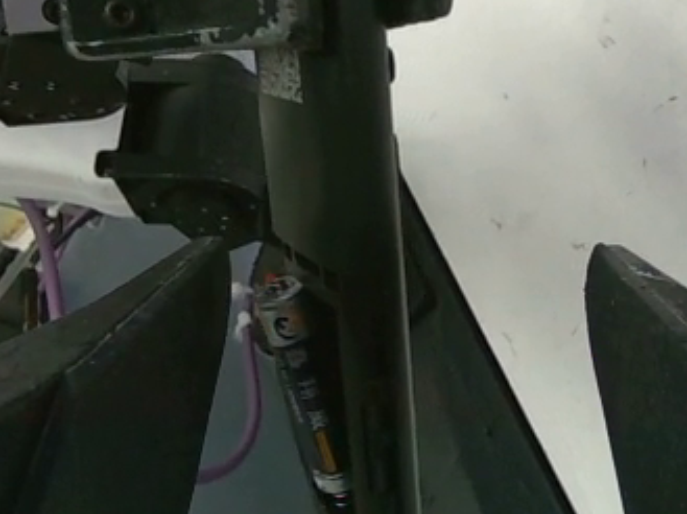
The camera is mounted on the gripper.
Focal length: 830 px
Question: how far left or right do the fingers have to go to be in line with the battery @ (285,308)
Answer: 21 mm to the left

